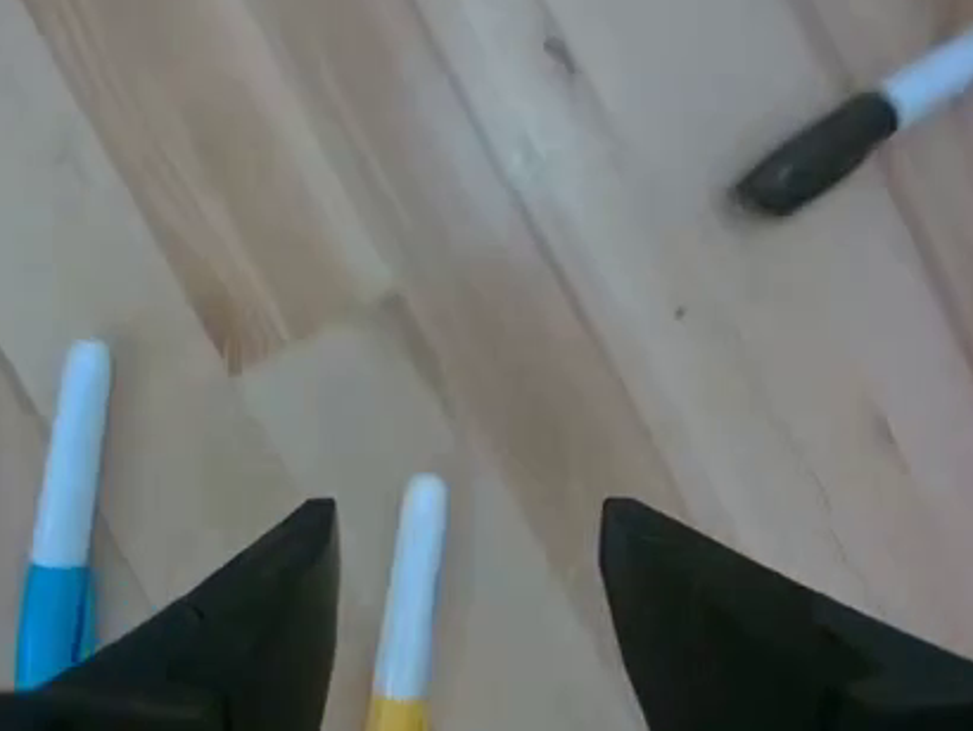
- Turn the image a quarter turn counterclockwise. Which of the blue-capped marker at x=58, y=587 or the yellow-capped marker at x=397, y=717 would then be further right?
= the yellow-capped marker
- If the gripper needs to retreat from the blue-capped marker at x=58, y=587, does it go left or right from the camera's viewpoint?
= right
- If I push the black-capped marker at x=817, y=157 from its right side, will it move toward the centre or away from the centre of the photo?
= toward the centre
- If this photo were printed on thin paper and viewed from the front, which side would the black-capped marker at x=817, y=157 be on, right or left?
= right
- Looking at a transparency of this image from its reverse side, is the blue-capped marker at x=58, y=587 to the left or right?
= right
